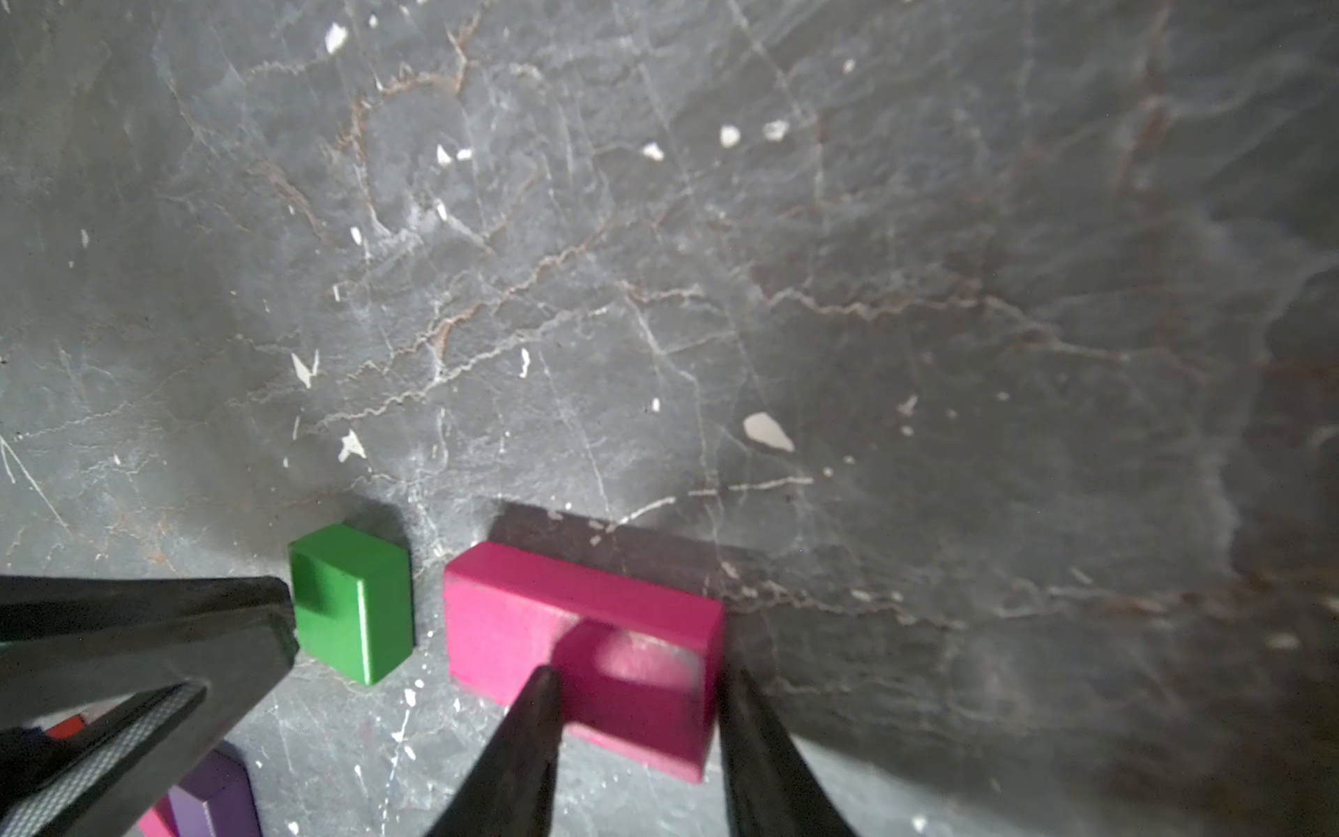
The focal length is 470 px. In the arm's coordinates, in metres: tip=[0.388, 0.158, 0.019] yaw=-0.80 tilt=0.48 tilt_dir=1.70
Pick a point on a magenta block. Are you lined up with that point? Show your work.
Magenta block: pixel (579, 622)
Spot straight below the gripper: (651, 686)
Error right in the picture ≈ -0.012 m
Error up in the picture ≈ 0.014 m
Picture right, in the arm's axes = (cos(yaw), sin(yaw)) = (cos(-0.80), sin(-0.80)) = (0.697, -0.717)
Picture up, in the arm's axes = (-sin(yaw), cos(yaw)) = (0.717, 0.697)
Move = error right × picture right + error up × picture up = -0.012 × (0.697, -0.717) + 0.014 × (0.717, 0.697) = (0.002, 0.018) m
Target = tip + move = (0.388, 0.158) + (0.002, 0.018) = (0.390, 0.176) m
Distance to move = √(0.002² + 0.018²) = 0.018 m
Lined up (within 0.02 m)? 0.018 < 0.02, so yes
